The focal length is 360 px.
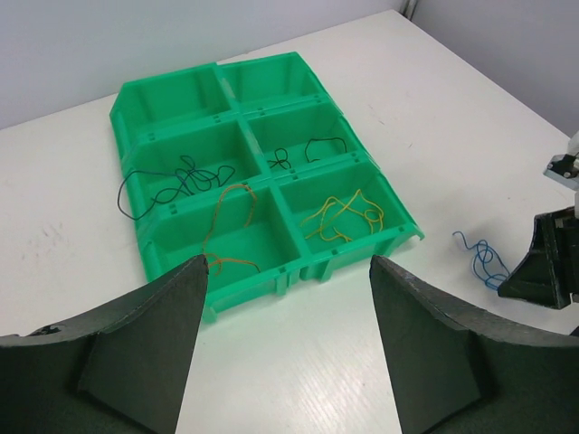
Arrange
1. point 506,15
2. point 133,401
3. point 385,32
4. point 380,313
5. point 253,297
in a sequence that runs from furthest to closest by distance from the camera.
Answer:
1. point 385,32
2. point 506,15
3. point 253,297
4. point 380,313
5. point 133,401

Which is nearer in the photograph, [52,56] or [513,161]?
[52,56]

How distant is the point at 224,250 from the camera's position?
46.5cm

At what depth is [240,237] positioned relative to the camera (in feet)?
1.564

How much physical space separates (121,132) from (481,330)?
0.546 metres

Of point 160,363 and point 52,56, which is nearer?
point 160,363

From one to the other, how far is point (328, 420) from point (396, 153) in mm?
412

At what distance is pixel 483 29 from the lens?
0.733 metres

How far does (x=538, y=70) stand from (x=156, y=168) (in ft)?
2.383

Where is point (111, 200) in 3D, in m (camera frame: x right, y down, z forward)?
(-0.254, -0.031, 0.497)

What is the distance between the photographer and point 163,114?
569 millimetres

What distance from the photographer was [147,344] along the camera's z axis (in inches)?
3.53

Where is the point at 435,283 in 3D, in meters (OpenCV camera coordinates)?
(0.191, 0.081, 0.469)

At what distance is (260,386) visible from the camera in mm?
386

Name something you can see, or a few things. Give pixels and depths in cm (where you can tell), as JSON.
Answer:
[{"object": "black cable", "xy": [189, 172]}, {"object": "green six-compartment bin", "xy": [136, 112], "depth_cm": 54.6}]

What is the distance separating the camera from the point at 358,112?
63.4 cm

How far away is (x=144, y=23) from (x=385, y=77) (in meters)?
0.441

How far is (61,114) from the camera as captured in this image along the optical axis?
0.574 meters
